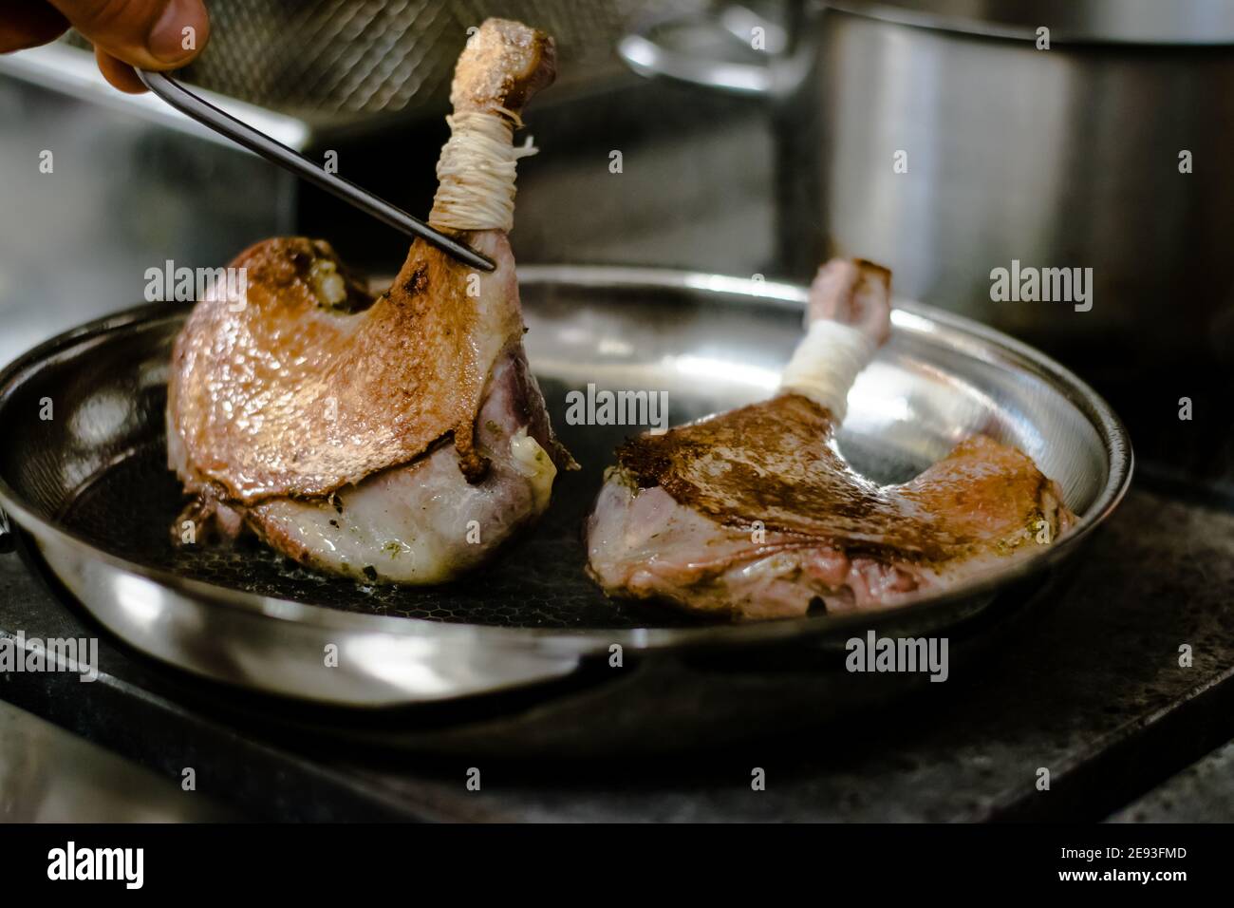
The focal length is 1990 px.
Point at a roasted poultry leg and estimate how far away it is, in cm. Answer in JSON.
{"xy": [381, 376], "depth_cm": 55.8}
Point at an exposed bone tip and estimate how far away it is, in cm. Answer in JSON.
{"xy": [502, 66], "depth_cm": 56.3}
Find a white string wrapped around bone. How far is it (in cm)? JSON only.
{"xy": [479, 171], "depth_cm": 56.0}
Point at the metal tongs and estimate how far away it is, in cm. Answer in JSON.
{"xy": [305, 165], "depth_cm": 53.5}
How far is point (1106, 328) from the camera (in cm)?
65.1
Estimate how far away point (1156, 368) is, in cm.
65.2
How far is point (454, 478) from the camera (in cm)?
53.9
